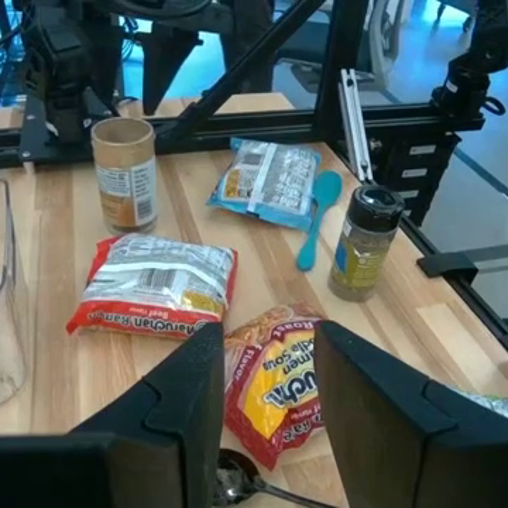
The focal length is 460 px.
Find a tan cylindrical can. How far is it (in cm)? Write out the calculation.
Pixel: (123, 136)
Edge pixels: (98, 176), (156, 173)
Size in pixels = √((156 - 98)² + (176 - 173)²) = 58 px
True size ≈ 5.6 cm
Depth = focal length · true size / size in pixels = 460 · 5.6 / 58 = 44.4 cm
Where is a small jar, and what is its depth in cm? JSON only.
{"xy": [377, 203], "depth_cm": 37.8}
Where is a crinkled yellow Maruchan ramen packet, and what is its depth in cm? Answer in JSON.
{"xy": [274, 416], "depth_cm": 29.4}
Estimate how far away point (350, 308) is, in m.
0.432
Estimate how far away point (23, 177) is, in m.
0.565
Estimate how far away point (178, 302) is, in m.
0.373
